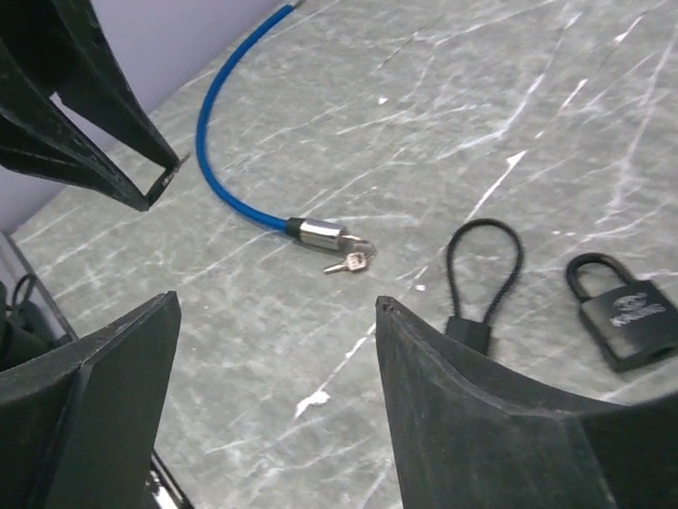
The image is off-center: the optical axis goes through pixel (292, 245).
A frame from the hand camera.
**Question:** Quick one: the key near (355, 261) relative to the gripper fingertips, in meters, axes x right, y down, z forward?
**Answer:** (0.065, -0.004, 0.293)

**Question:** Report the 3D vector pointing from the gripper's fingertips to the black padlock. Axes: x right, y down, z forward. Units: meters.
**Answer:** (0.238, 0.037, 0.160)

